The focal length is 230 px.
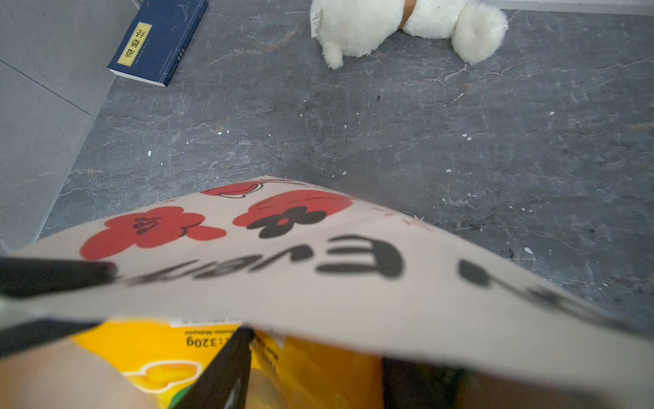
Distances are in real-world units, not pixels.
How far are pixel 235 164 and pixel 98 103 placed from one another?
33.2 cm

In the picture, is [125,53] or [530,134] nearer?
[530,134]

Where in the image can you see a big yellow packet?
[318, 372]

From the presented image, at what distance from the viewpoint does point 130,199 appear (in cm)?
37.5

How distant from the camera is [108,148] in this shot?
1.346 feet

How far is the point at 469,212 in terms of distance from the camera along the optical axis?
0.287 meters

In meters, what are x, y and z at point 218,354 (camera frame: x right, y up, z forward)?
(-0.031, -0.046, 0.075)

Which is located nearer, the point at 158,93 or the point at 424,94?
the point at 424,94

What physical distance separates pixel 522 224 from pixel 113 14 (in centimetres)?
82.6

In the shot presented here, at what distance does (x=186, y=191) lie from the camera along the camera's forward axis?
36.2 centimetres

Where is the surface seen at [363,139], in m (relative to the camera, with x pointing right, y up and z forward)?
(0.073, 0.089, 0.334)

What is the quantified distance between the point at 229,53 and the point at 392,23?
11.07 inches

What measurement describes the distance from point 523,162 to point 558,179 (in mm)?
41

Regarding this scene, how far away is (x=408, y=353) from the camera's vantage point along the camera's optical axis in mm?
41

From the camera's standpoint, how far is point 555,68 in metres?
0.313

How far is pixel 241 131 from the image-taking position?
372 millimetres

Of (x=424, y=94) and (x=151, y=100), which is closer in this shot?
(x=424, y=94)

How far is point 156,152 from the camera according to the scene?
1.280 feet
